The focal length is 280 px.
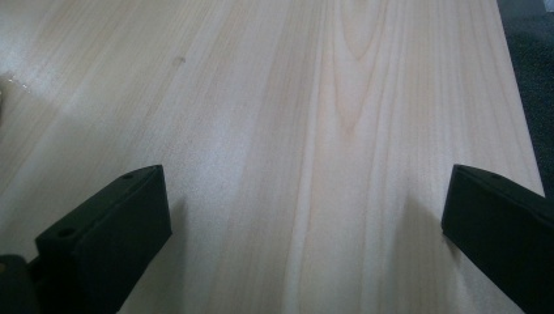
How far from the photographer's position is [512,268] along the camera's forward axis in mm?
60

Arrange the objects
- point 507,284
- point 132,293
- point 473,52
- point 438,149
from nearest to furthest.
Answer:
point 507,284, point 132,293, point 438,149, point 473,52

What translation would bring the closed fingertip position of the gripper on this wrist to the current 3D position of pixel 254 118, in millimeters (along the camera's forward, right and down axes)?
(3, -20, -22)

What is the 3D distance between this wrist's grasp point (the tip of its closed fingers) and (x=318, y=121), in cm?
2.2

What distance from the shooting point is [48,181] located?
10.3 cm

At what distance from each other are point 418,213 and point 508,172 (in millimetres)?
41

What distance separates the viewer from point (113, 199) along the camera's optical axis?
0.065 m

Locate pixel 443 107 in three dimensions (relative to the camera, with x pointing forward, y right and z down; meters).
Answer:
(0.119, 0.071, -0.020)

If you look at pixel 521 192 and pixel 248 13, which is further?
pixel 248 13

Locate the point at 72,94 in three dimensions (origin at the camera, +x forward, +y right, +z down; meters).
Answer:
(0.121, -0.088, -0.027)

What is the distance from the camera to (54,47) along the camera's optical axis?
0.134 meters

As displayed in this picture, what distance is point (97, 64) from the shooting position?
0.423 ft

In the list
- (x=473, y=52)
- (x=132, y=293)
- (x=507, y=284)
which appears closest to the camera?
(x=507, y=284)

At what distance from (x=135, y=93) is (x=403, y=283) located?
0.126 metres

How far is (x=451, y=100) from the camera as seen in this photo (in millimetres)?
121

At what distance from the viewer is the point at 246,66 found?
0.422 ft

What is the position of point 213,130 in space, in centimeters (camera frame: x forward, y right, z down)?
(11.3, -2.5, -1.0)

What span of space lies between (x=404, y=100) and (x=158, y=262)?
0.113m

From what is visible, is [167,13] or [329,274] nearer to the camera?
[329,274]

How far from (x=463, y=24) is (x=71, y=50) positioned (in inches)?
7.60

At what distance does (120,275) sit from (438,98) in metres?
0.130

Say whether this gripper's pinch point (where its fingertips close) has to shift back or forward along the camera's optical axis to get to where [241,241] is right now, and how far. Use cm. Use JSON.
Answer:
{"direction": "back", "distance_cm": 1.8}

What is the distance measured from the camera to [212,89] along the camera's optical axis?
0.122m

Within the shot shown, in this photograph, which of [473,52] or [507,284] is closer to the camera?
[507,284]

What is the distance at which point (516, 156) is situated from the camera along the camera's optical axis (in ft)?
0.358

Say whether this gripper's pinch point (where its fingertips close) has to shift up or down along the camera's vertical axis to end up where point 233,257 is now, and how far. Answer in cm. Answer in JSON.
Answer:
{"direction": "down", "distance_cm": 2.6}

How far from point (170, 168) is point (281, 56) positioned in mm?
70
